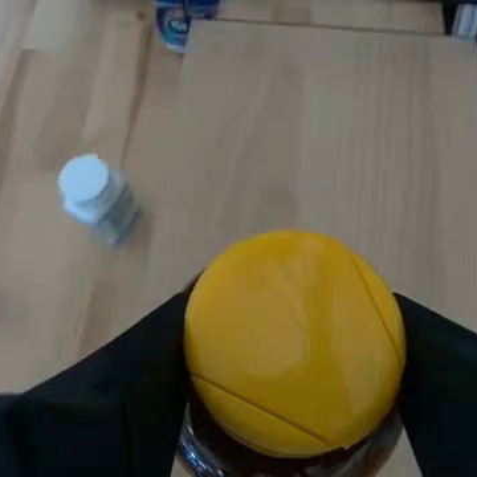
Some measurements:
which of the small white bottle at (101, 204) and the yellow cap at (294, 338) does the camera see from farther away Ranking the small white bottle at (101, 204) and the yellow cap at (294, 338) by depth, the farther comes out as the small white bottle.
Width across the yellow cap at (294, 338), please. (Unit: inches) To fit around the yellow cap at (294, 338), the fingers should spread 1.8in.
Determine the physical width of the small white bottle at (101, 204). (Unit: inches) The small white bottle at (101, 204) measures 2.0in across.
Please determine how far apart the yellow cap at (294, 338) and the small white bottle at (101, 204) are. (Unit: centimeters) A straight line from the yellow cap at (294, 338) to the small white bottle at (101, 204) would be 29.3cm long.
